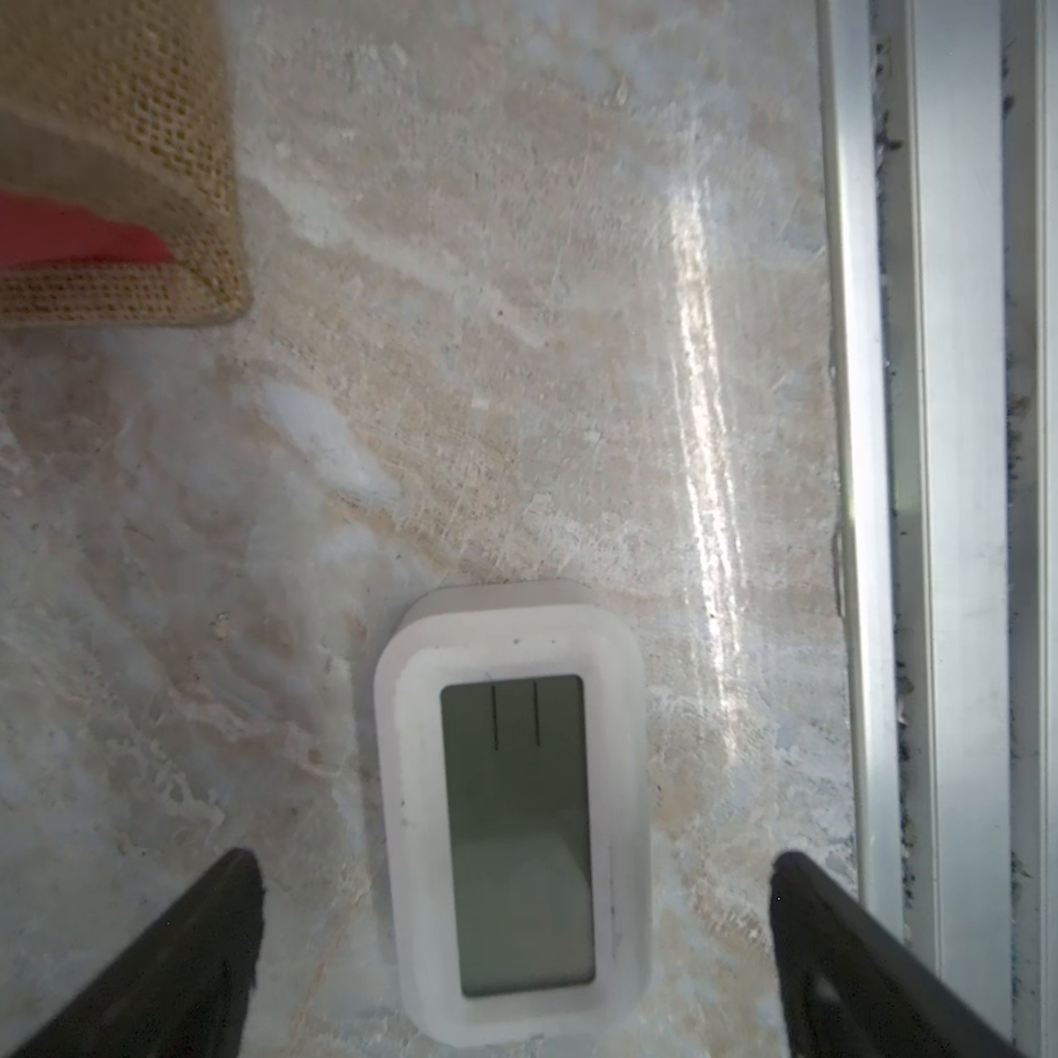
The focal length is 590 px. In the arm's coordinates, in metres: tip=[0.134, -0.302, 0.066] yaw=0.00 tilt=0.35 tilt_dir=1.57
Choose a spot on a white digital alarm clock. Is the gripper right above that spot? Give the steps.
White digital alarm clock: at (511, 815)
Spot straight below the gripper: (530, 794)
Error right in the image ≈ -0.004 m
Error up in the image ≈ -0.004 m
Image right, in the arm's axes = (cos(yaw), sin(yaw)) = (cos(0.00), sin(0.00)) = (1.000, 0.000)
Image up, in the arm's axes = (-sin(yaw), cos(yaw)) = (0.000, 1.000)
Move = error right · image right + error up · image up = -0.004 · (1.000, 0.000) + (-0.004) · (0.000, 1.000) = (-0.004, -0.004) m
Target = tip + move = (0.134, -0.302) + (-0.004, -0.004) = (0.130, -0.306) m
Distance to move = √((-0.004)² + (-0.004)²) = 0.006 m
Lined up (within 0.02 m)? 0.006 < 0.02, so yes
